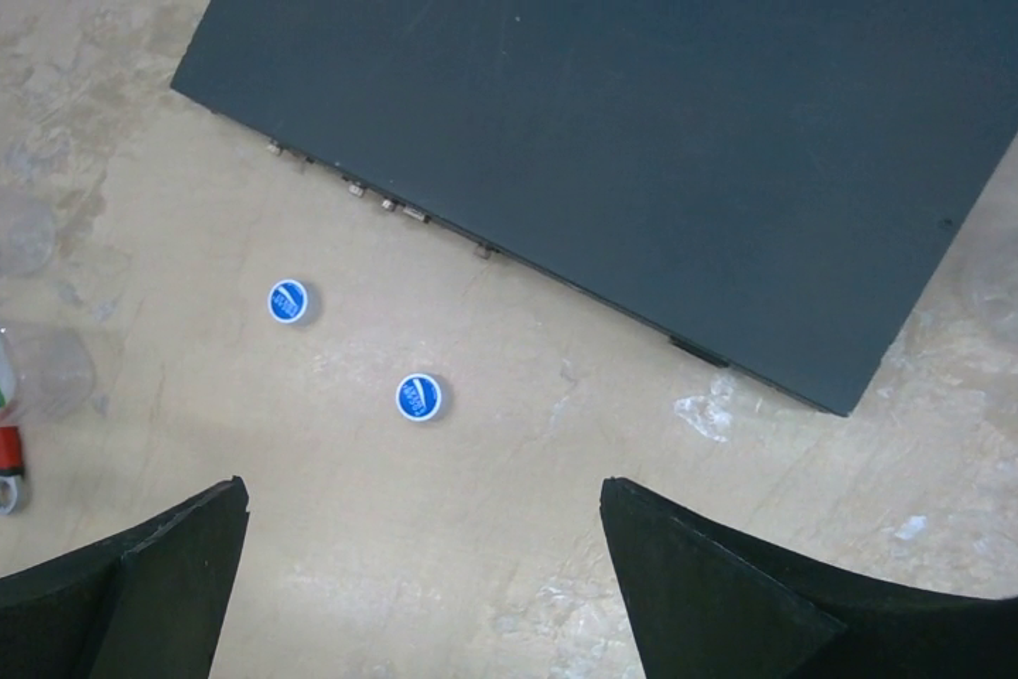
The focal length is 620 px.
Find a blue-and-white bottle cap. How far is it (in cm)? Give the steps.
Position in the image: (420, 395)
Edge pixels: (419, 374), (419, 420)
Size in the image = 420 - 374 = 46 px
True size ≈ 2.8 cm
Distance = focal length * true size / size in the image = 620 * 2.8 / 46 = 37.7 cm
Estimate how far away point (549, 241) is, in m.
0.33
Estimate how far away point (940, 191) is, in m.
0.28
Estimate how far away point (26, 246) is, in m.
0.46
